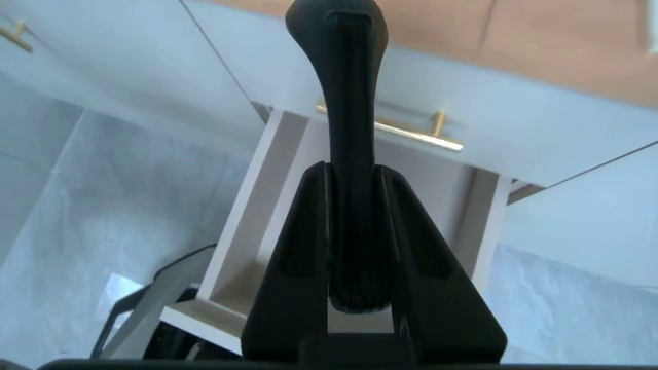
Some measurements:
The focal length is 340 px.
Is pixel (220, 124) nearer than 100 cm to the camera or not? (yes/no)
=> yes
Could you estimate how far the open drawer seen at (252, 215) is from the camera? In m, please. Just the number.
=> 0.520
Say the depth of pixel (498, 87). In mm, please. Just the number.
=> 264
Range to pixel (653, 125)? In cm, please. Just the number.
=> 25.2
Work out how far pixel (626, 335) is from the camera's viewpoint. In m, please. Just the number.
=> 0.850
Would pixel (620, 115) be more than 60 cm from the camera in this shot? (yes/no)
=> no
